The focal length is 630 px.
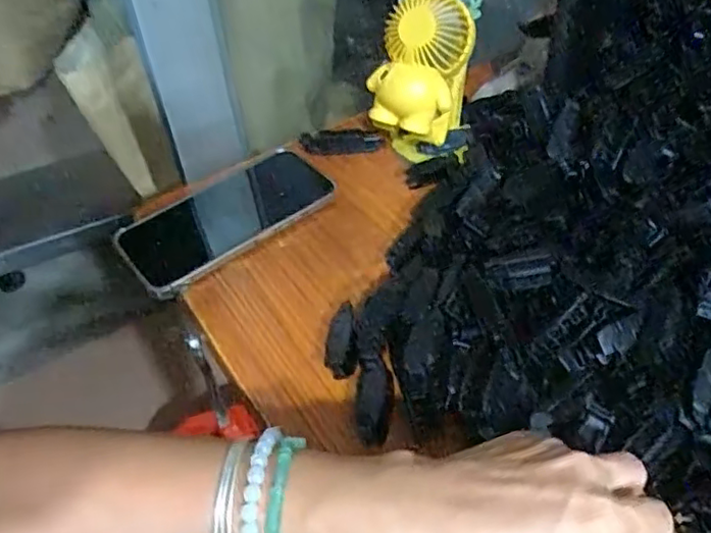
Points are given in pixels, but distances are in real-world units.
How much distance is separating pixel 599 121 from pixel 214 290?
0.997 feet

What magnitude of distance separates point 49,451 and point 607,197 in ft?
1.115

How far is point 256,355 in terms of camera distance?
41.7 cm

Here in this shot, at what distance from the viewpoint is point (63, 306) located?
1.236 metres

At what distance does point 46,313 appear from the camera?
1.233m

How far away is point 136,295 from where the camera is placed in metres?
1.226

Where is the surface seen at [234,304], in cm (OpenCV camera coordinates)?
(-8.6, 2.6, 44.9)

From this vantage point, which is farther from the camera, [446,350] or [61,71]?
[61,71]

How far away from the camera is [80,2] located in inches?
63.11

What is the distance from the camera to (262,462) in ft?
0.946

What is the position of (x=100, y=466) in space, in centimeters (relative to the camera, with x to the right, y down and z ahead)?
(-11.5, 9.0, 29.3)

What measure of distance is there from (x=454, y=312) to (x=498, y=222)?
78mm

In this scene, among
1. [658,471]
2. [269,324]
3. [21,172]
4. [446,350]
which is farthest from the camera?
[21,172]

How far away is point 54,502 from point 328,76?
2.483 ft

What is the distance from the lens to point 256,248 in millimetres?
477

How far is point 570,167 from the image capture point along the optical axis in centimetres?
43.2

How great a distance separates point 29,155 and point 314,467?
155.3 centimetres

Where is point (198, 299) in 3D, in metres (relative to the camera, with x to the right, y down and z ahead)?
(-0.113, 0.023, 0.454)

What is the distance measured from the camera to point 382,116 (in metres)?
0.486

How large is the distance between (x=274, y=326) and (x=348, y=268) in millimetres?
74

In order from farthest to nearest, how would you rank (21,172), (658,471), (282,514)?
(21,172) > (658,471) > (282,514)

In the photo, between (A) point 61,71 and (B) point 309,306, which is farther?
(A) point 61,71

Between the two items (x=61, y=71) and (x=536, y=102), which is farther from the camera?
(x=61, y=71)
